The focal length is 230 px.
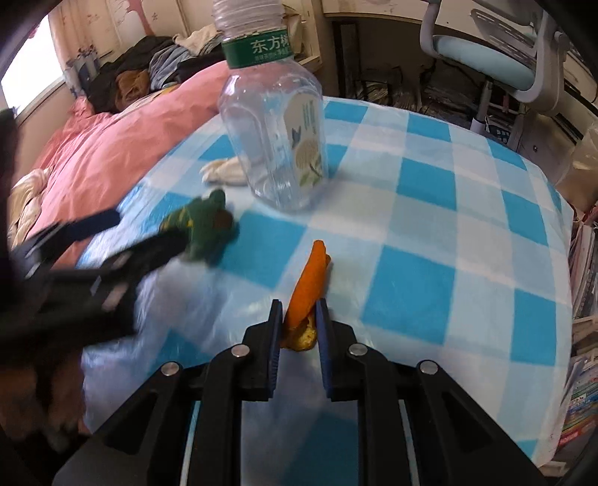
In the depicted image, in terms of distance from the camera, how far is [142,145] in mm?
270

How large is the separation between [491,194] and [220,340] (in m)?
0.262

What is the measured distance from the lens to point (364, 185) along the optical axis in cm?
18.5

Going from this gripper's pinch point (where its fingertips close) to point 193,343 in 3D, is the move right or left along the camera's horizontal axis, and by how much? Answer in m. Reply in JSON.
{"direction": "left", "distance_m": 0.071}

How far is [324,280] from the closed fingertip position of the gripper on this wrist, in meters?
0.029

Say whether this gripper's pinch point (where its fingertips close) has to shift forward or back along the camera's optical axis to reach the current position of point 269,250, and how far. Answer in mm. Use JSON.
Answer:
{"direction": "forward", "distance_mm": 35}

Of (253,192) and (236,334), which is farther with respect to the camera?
(253,192)

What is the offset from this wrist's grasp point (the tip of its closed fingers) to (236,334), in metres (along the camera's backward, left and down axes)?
(-0.004, 0.040, 0.015)

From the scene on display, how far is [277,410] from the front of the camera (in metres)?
0.106

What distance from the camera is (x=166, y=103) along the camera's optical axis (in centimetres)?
31.8

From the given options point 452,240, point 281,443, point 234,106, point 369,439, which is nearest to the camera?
point 369,439

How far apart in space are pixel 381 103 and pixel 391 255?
1.127 metres

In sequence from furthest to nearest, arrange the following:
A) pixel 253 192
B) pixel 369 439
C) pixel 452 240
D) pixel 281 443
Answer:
1. pixel 253 192
2. pixel 452 240
3. pixel 281 443
4. pixel 369 439

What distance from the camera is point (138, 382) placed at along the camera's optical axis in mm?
118

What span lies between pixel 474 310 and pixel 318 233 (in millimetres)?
124

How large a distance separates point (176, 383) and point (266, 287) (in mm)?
96

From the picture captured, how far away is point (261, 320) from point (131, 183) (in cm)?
27.6

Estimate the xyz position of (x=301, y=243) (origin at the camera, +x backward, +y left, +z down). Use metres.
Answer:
(-0.163, -0.002, -0.006)

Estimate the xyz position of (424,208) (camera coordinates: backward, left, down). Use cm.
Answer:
(-16.4, -10.1, -3.5)

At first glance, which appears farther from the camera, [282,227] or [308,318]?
[282,227]

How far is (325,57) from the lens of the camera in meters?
0.667

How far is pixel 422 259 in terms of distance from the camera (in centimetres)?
14.1

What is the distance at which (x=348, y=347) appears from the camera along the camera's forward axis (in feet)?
0.259

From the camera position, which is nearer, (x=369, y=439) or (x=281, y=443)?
(x=369, y=439)

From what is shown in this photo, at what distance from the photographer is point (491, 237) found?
0.452 feet

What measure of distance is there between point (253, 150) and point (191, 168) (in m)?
0.137

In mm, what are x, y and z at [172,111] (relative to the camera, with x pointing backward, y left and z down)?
(-305, 222, -247)
